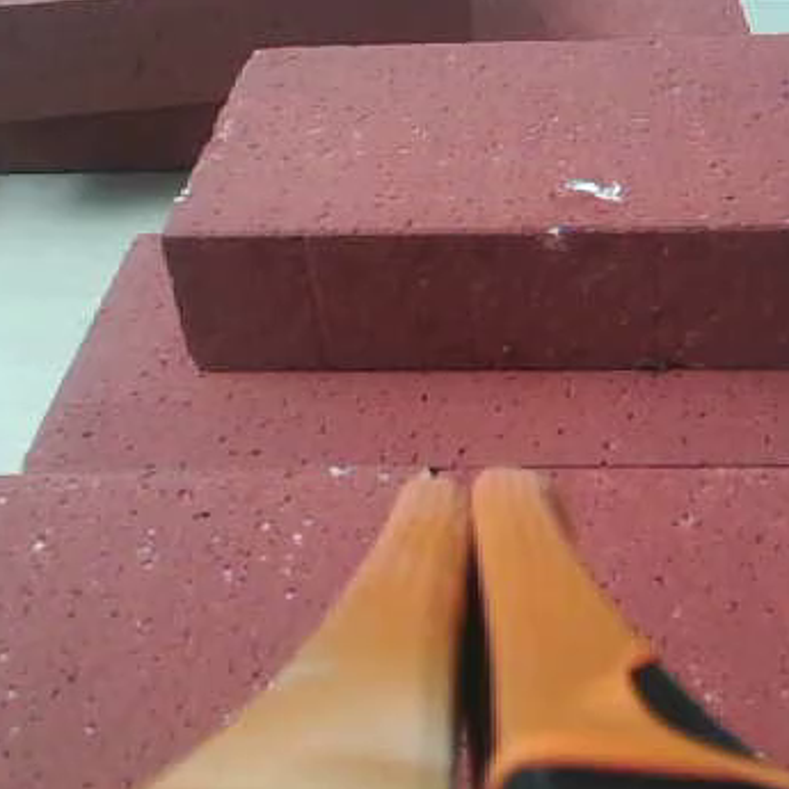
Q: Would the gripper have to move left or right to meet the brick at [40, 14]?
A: left
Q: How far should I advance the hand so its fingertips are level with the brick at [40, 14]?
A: 0.341 metres
